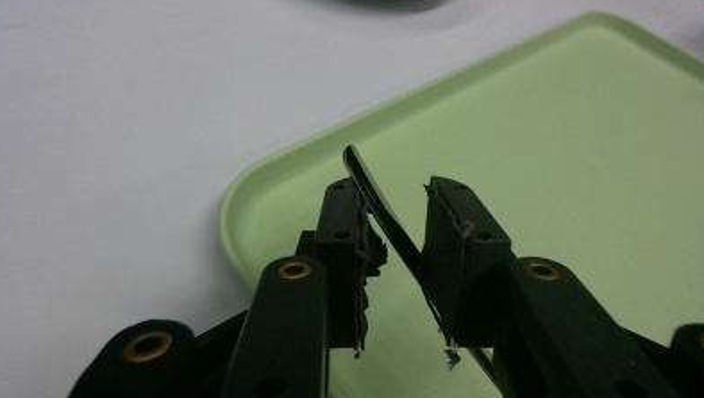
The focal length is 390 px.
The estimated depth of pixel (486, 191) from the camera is 19.0 cm.
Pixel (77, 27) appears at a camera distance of 21.8 cm.
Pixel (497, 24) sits 30.9 cm from the camera.
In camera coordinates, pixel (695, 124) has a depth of 26.7 cm.
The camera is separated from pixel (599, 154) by 22.5 cm.
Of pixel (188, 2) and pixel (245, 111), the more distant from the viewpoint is pixel (188, 2).
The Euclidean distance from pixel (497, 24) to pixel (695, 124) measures 15.9 cm.
